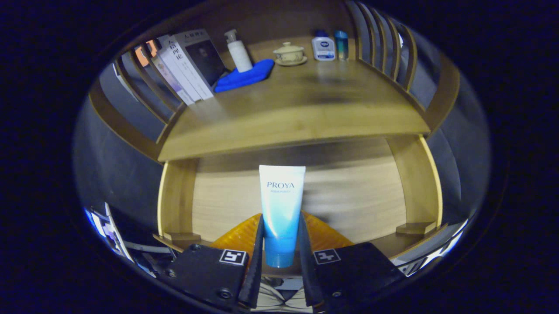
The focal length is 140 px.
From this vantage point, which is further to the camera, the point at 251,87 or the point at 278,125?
the point at 251,87

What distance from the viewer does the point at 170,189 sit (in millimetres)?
217

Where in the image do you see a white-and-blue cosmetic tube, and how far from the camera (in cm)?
[282, 205], 12.0 cm

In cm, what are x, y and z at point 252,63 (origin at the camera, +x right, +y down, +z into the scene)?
(-9.4, -33.2, 31.8)

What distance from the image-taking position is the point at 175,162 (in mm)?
246

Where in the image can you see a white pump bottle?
(239, 52)

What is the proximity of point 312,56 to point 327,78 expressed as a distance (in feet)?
0.52

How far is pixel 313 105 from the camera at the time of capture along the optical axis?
19.5 centimetres

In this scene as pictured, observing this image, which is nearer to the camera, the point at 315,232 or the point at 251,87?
the point at 315,232

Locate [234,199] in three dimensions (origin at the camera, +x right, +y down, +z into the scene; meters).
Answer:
(-0.103, 0.098, 0.271)

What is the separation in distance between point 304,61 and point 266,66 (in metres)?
0.10

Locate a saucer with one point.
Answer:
(291, 63)

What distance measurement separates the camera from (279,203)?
120mm

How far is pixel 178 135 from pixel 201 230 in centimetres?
25.0

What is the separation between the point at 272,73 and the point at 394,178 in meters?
0.40

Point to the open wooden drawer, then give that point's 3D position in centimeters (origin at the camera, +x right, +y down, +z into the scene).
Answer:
(349,191), at (12.4, 7.1, 23.7)

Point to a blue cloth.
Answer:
(244, 76)

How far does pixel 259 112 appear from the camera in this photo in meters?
0.21

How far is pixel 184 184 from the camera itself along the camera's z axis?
0.27 metres

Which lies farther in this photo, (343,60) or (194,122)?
(343,60)

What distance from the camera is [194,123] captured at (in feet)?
0.79

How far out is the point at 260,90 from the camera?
24.7 cm
